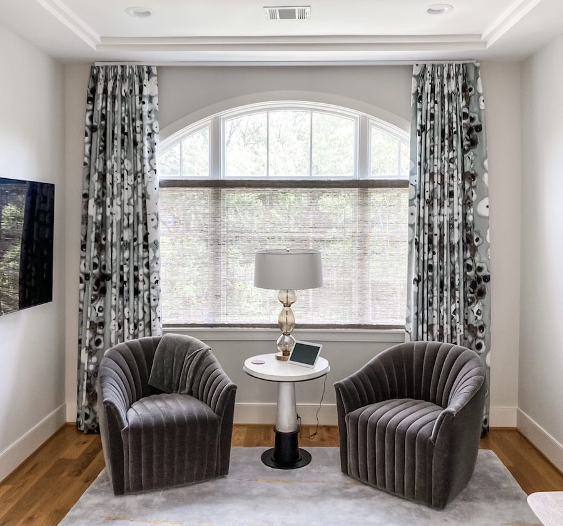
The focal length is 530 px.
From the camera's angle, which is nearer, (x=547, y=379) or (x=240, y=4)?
(x=240, y=4)

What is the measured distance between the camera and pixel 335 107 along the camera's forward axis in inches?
155

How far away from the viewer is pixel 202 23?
10.6 ft

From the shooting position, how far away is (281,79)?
3.91m

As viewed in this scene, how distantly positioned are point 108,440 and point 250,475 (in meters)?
0.87

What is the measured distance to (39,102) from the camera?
11.5 feet

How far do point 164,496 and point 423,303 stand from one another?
2138 millimetres

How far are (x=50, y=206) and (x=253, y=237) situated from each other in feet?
4.68

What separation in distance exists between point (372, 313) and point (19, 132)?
2702 mm

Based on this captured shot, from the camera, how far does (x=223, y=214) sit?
4016mm

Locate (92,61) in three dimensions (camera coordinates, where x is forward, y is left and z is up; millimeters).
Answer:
(3812, 1356, 1443)

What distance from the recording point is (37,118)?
3504 mm

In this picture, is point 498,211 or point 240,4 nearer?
point 240,4

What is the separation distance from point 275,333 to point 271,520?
1509 millimetres

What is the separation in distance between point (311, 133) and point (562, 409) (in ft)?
8.29

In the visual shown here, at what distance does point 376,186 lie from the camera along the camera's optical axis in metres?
3.97

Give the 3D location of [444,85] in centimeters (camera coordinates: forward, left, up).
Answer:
(378, -116, 126)

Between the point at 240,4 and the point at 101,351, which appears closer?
the point at 240,4

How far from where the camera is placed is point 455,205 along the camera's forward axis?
12.4 feet

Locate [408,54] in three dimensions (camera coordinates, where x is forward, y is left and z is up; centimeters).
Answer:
(360, -86, 141)

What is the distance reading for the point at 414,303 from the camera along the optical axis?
3.80 m
